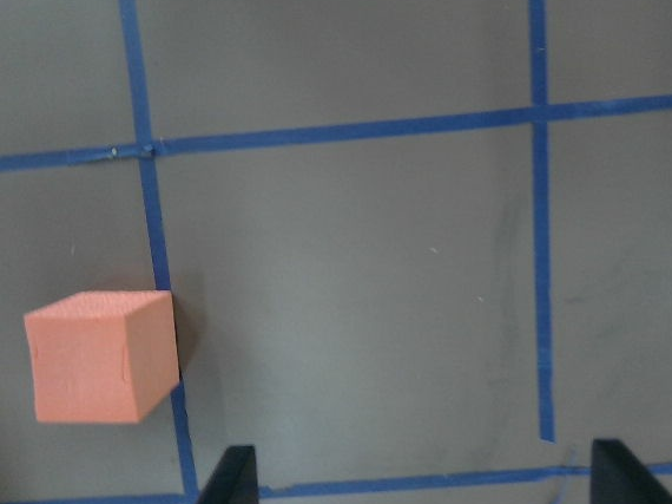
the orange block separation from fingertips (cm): 21
